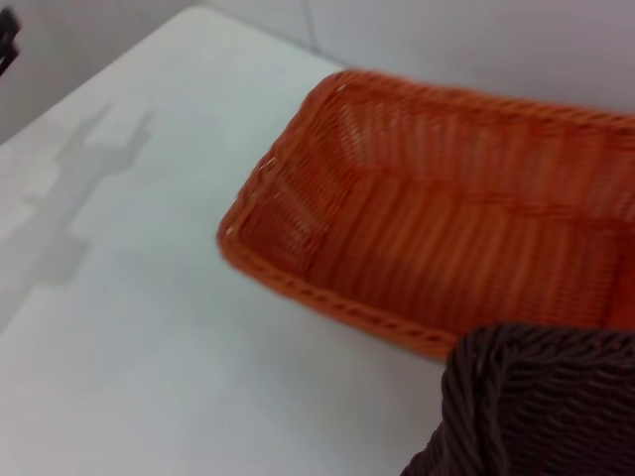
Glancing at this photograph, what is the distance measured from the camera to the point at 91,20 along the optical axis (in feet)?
2.68

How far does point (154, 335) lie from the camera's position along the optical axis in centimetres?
49.2

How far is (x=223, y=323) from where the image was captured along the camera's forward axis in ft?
1.59

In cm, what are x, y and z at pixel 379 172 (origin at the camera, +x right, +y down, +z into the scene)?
(5.1, -6.2, 55.1)

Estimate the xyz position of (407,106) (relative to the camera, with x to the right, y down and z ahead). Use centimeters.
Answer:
(6.9, -11.0, 49.9)

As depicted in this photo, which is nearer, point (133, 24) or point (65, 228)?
point (65, 228)

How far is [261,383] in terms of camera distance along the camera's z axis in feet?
1.47

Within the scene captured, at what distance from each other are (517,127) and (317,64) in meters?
0.27

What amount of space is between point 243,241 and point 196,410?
0.428 ft

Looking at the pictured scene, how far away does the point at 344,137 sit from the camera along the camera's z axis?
53.5 centimetres

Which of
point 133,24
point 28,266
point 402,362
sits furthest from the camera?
point 133,24

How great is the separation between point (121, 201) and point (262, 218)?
0.674 feet

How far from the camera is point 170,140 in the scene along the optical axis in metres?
0.64

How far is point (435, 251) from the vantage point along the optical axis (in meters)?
0.50

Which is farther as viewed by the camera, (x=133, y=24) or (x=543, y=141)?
(x=133, y=24)

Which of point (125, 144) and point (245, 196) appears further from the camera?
point (125, 144)

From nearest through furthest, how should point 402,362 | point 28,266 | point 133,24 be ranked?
point 402,362
point 28,266
point 133,24

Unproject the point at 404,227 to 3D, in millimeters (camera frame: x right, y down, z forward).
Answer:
(69, -10, 516)

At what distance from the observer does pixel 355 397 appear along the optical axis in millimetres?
424

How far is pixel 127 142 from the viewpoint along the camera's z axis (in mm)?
648

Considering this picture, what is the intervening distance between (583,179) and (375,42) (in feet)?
0.80

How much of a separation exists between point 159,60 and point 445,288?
46.1 cm

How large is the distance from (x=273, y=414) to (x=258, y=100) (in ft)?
1.14
